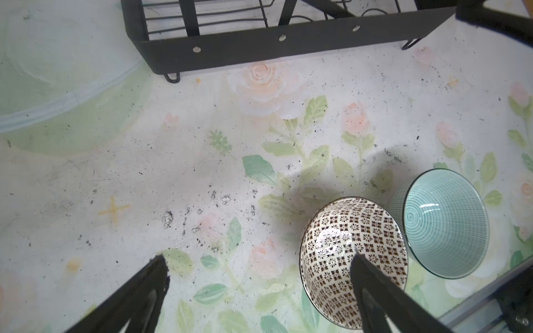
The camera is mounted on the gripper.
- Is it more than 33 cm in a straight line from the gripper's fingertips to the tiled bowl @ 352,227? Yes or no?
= no
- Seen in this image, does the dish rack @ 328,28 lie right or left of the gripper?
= right
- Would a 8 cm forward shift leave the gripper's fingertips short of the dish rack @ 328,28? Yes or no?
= yes
